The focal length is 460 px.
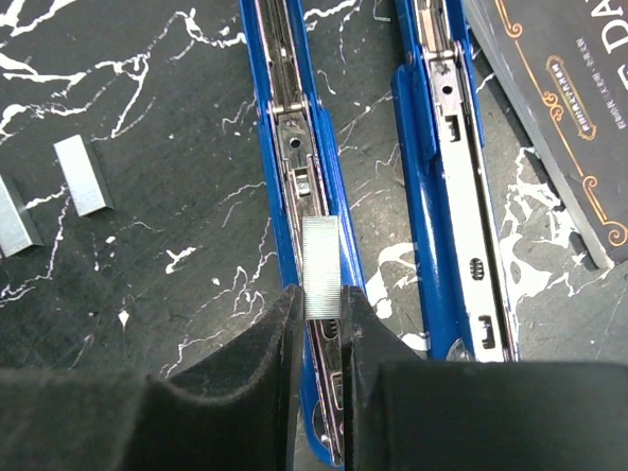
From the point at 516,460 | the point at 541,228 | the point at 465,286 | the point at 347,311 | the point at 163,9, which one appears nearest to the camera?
the point at 516,460

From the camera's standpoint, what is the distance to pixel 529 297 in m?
0.192

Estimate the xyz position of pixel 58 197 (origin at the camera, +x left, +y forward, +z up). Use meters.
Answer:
(0.113, 0.211, 0.017)

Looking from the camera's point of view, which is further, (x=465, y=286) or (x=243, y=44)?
(x=243, y=44)

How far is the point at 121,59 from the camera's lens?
215 mm

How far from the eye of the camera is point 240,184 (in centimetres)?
20.6

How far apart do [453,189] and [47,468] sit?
16.2 centimetres

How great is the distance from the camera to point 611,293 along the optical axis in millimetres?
190

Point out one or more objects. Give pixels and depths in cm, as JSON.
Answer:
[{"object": "short silvery staple strip", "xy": [321, 266], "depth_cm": 15.3}]

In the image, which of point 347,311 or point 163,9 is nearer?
point 347,311

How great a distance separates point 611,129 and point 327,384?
159mm

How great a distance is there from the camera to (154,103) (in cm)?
21.2

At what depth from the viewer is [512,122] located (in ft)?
0.656

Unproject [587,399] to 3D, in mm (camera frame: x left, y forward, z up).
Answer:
(-19, 31, -12)

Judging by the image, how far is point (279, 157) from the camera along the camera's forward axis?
0.582 feet

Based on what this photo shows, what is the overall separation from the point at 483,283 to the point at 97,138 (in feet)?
0.582

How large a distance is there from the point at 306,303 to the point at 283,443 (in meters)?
0.061

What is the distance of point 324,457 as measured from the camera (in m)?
0.188
